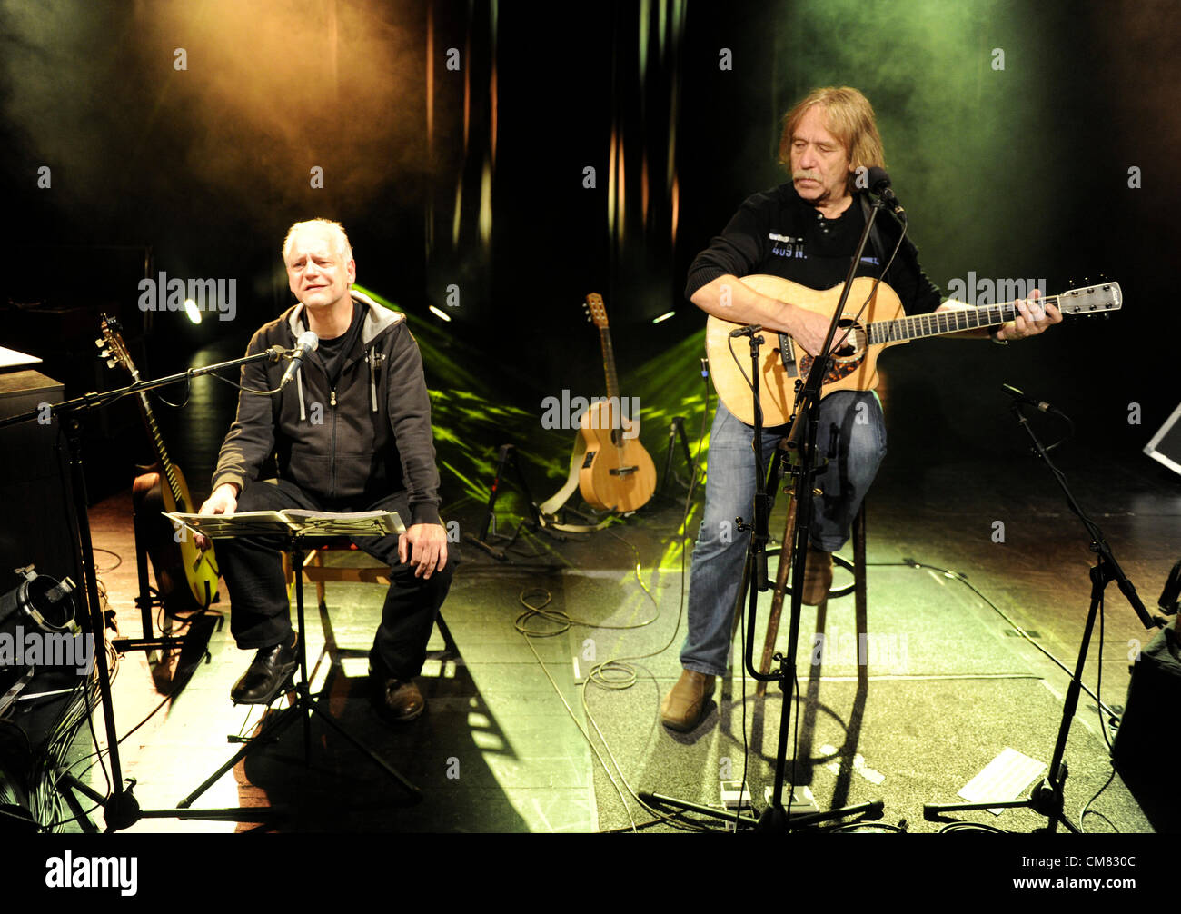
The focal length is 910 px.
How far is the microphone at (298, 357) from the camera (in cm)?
267.8
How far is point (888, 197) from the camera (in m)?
2.279
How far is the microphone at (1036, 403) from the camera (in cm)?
247.3
